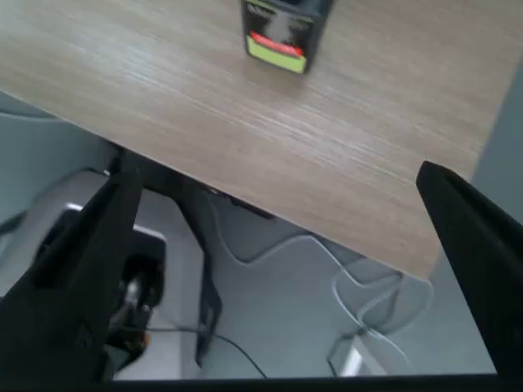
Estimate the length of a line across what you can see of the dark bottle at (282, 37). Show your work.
Actual size ≈ 6.3 cm
Edge pixels: (243, 37), (319, 37)
Apparent size = 319 - 243 = 76 px
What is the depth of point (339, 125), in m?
0.343
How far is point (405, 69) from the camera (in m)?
0.343
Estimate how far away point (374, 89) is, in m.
0.343
